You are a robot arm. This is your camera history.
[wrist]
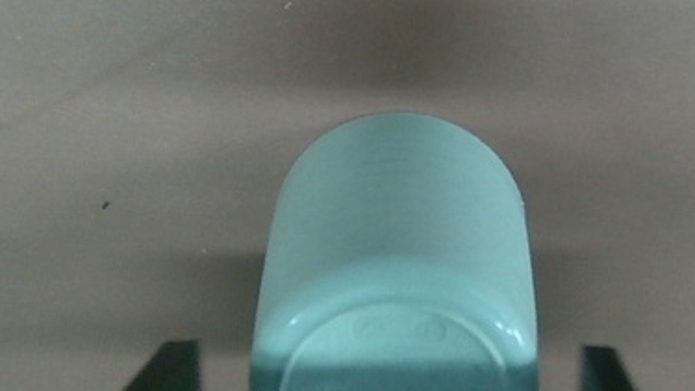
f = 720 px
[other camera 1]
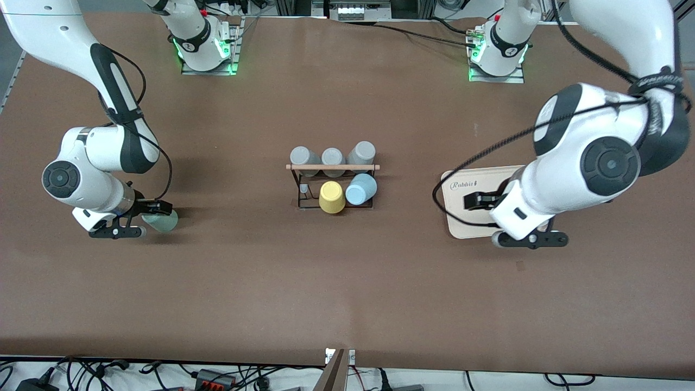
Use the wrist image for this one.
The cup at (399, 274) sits 44 millimetres from the gripper's fingertips.
